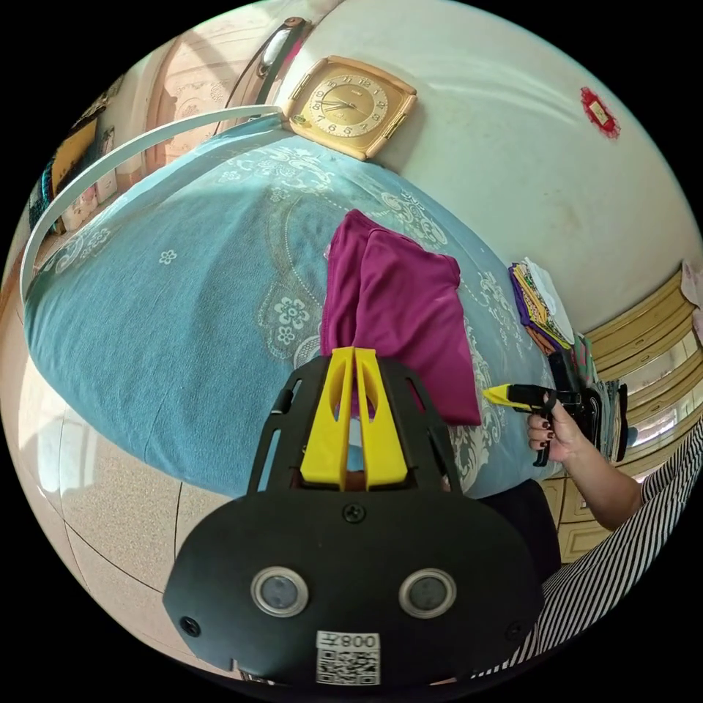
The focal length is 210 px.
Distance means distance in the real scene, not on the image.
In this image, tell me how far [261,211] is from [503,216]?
116.5 centimetres

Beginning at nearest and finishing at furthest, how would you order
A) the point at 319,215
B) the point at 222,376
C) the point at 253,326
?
1. the point at 222,376
2. the point at 253,326
3. the point at 319,215

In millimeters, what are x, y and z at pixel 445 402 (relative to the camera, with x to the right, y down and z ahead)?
(150, 75, 318)

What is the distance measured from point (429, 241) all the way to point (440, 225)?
214 millimetres

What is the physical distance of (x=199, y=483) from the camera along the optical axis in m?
0.154

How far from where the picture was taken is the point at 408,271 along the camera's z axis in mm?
373

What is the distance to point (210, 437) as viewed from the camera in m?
0.164

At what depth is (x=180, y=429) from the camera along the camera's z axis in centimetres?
15.1

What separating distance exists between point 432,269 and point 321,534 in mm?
488

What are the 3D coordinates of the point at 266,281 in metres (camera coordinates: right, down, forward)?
(-0.122, -0.104, 0.256)

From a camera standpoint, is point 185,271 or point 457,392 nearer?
point 185,271

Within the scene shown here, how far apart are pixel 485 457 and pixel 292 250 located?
0.523 m

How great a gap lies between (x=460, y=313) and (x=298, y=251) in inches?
14.85

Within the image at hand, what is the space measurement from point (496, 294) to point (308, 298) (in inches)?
31.19

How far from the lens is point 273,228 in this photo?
0.977 ft

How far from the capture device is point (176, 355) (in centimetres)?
17.0

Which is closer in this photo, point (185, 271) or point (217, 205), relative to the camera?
point (185, 271)

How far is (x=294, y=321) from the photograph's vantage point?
0.843 ft

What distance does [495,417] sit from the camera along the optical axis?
40.0cm

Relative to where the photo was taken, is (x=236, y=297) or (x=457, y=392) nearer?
(x=236, y=297)

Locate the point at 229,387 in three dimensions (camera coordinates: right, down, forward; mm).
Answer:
(-132, 32, 191)

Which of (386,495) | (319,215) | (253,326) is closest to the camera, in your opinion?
(386,495)

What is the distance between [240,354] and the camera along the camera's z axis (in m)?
0.209
